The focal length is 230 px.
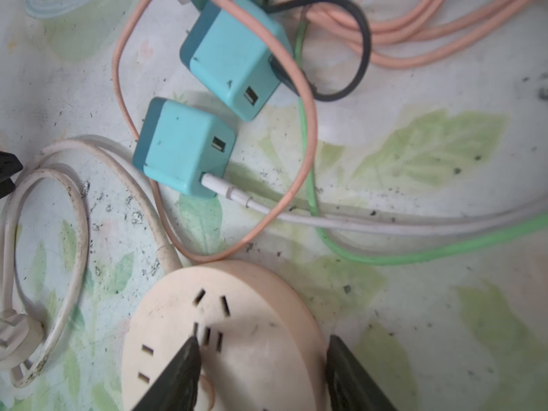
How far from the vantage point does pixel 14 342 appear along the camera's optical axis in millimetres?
168

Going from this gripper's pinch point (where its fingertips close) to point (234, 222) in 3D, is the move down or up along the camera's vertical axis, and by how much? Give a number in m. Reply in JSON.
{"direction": "up", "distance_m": 0.046}

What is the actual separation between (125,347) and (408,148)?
6.33 inches

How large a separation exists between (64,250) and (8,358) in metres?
0.083

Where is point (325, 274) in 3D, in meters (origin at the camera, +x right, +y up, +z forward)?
(0.024, -0.030, 0.107)

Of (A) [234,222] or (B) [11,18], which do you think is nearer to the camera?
(A) [234,222]

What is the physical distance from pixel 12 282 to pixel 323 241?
304mm

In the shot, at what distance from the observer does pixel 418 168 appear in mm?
99

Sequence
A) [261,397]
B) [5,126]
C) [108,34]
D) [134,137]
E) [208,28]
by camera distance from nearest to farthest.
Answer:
[261,397] < [208,28] < [134,137] < [108,34] < [5,126]

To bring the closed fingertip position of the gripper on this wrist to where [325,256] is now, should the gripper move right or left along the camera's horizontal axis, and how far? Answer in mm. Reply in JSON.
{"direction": "right", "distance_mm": 29}

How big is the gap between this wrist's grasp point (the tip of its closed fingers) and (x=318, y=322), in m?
0.030

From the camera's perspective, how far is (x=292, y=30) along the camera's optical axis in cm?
12.9

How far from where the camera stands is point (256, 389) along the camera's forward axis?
83 millimetres

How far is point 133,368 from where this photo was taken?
4.17 inches

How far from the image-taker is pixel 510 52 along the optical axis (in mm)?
93

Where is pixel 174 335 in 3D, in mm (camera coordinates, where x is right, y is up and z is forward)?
(-45, -55, 100)

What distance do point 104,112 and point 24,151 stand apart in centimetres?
13.3

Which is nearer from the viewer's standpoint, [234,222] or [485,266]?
[485,266]

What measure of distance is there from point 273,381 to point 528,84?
0.137m

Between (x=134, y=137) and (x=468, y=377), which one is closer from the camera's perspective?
(x=468, y=377)

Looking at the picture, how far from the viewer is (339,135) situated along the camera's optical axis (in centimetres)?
11.2

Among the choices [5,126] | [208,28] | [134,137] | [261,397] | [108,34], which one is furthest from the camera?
[5,126]

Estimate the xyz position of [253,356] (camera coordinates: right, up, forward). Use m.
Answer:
(-0.008, -0.055, 0.086)

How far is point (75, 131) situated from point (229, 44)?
0.178 meters

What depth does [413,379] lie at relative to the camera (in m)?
0.090

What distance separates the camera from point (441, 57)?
0.101 m

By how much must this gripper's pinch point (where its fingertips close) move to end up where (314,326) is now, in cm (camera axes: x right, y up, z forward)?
(2.4, 0.4, 1.1)
